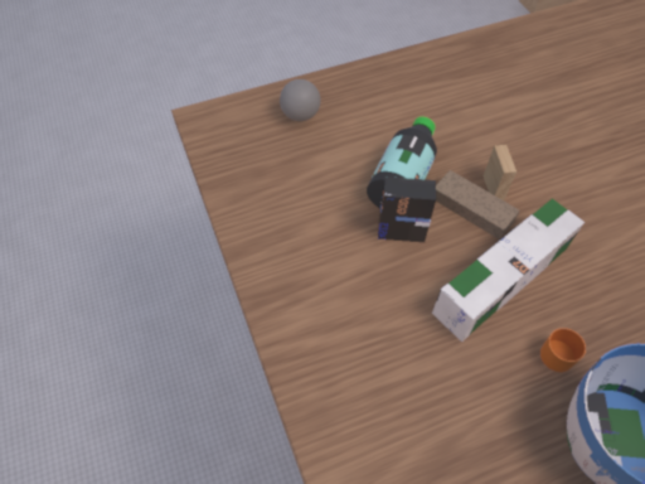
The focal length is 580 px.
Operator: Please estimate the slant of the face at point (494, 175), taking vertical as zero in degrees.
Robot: 0
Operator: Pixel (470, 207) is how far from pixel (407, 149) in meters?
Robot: 0.105
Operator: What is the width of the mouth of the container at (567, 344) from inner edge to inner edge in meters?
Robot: 0.035
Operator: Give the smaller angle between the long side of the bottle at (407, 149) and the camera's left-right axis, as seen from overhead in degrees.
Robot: 66
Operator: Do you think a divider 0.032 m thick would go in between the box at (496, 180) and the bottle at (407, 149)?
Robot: yes
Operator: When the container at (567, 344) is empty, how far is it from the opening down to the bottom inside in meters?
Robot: 0.029
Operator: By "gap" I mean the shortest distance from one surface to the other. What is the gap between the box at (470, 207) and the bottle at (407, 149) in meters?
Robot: 0.014
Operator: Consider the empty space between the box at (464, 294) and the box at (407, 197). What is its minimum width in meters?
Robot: 0.072
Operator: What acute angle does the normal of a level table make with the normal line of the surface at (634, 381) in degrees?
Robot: 76
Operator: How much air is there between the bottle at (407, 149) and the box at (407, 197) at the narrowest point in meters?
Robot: 0.005
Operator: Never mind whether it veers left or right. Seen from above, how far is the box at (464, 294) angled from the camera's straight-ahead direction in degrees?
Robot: 50
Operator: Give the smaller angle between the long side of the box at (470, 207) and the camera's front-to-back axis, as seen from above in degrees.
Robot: 51
